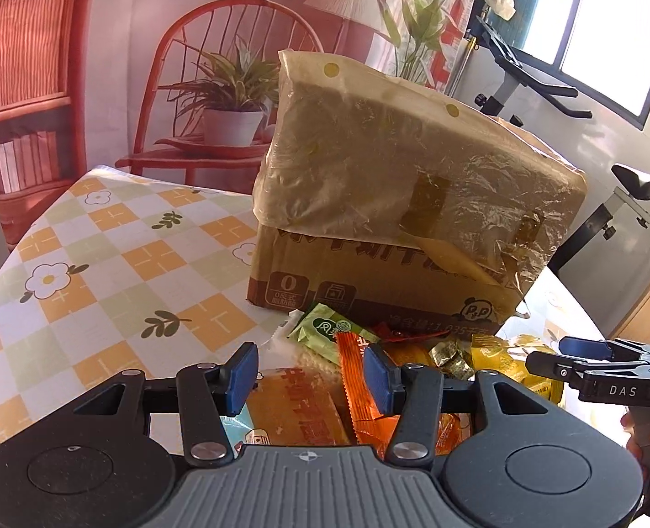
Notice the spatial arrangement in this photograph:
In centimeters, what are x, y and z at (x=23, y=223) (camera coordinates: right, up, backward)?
(-59.5, 8.6, -47.8)

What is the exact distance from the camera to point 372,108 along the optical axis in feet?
0.707

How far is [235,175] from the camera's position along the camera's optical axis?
0.765 metres

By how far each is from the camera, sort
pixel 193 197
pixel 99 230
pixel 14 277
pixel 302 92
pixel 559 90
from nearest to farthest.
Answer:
pixel 302 92 < pixel 14 277 < pixel 99 230 < pixel 193 197 < pixel 559 90

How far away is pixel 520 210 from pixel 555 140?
1306mm

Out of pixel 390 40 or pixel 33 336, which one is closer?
pixel 33 336

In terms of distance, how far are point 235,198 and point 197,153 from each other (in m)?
0.269

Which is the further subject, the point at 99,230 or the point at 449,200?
the point at 99,230

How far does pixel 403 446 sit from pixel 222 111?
0.722 metres

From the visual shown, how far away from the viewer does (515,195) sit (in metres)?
0.257

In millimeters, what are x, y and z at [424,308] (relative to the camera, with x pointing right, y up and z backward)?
(101, -45, -335)

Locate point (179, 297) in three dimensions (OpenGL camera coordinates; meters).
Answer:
(-0.143, -0.032, -0.315)

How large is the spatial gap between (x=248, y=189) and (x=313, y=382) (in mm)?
651

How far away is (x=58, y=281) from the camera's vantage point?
10.82 inches

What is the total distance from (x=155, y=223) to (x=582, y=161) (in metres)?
1.492

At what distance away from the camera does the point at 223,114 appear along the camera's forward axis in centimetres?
65.0

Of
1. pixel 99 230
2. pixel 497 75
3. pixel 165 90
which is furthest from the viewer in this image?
pixel 497 75

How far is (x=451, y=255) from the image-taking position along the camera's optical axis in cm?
28.5

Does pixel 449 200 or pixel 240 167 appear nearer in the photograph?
pixel 449 200

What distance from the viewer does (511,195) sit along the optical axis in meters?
0.256

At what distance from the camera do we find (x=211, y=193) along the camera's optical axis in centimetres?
49.2

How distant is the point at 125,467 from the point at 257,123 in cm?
76.0

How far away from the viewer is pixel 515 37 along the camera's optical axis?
126.3cm
